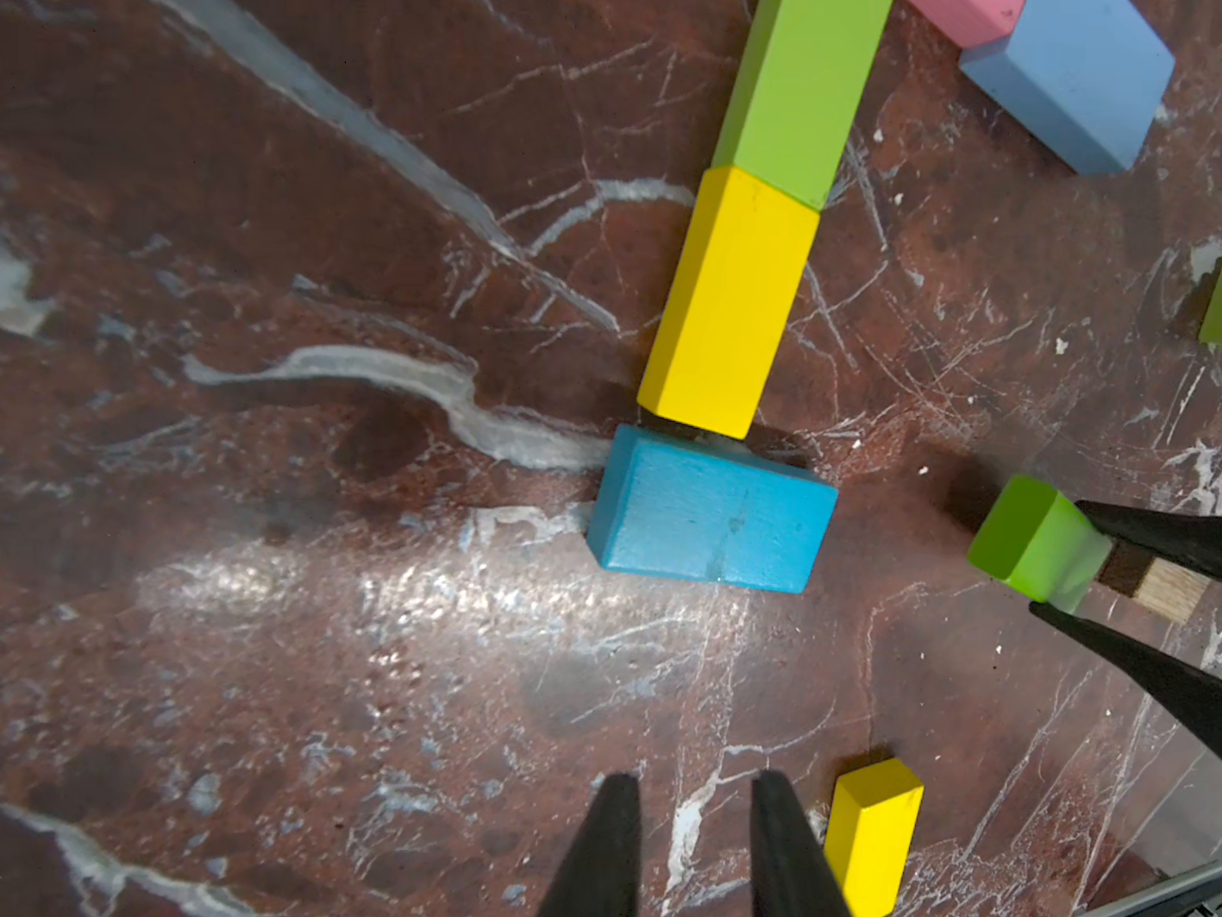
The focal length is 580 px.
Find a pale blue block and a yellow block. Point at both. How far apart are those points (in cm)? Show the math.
Pale blue block: pixel (703, 514), depth ≈ 13.7 cm
Yellow block: pixel (748, 237), depth ≈ 12.3 cm
Difference in the image plane ≈ 5.7 cm
Depth difference = 13.7 - 12.3 = 1.4 cm
Distance = √(difference in the image plane² + depth difference²) = √(5.7² + 1.4²) = 5.9 cm
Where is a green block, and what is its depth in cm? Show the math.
Location: (824, 4)
Opposite edges: (746, 47), (863, 86)
Size in the image = √((863 - 746)² + (86 - 47)²) = 123 px
Physical size ≈ 2.6 cm
Depth = focal length × physical size / size in the image = 580 × 2.6 / 123 = 12.3 cm
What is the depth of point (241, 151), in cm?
9.4
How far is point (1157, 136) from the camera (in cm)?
18.6
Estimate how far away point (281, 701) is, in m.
0.12
